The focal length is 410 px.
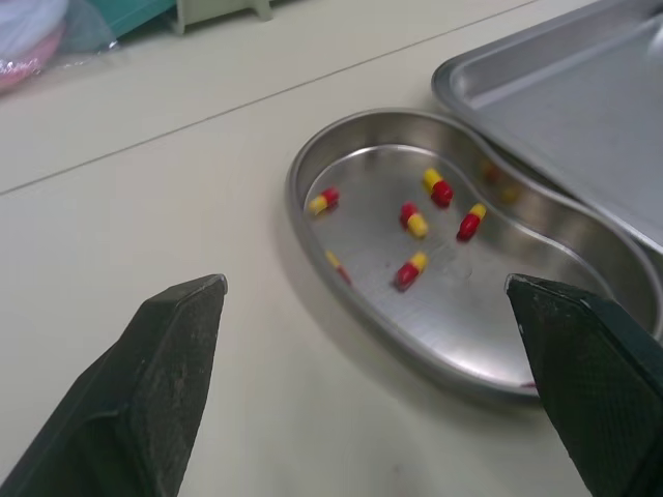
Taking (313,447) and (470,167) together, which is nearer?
(313,447)

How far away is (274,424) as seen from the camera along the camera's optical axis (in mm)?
146

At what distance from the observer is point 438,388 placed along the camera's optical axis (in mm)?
153

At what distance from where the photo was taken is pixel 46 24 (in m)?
0.307

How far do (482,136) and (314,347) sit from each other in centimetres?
14.2

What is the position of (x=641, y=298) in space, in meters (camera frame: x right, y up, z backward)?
(0.122, -0.019, -0.158)

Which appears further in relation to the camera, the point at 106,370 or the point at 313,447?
the point at 313,447

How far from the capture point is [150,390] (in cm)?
6.1

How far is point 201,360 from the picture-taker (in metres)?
0.084

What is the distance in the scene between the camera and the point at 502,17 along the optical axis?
0.359 meters

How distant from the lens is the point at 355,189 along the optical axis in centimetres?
22.2

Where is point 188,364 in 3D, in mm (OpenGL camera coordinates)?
(-27, -22, -76)

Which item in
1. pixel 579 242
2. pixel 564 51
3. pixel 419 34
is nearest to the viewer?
pixel 579 242

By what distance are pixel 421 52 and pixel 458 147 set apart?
5.59 inches

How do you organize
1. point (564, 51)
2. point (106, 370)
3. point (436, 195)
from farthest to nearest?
point (564, 51) → point (436, 195) → point (106, 370)

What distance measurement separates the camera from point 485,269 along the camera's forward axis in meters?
0.190

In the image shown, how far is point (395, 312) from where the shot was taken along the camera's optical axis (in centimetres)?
17.5

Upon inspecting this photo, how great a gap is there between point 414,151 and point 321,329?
126 mm

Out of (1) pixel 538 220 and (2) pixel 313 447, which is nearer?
(2) pixel 313 447

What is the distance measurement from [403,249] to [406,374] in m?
0.063

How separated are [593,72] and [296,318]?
287 mm

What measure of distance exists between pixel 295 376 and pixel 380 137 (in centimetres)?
14.6

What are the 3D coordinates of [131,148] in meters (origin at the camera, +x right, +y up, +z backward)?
(-0.128, 0.064, -0.257)
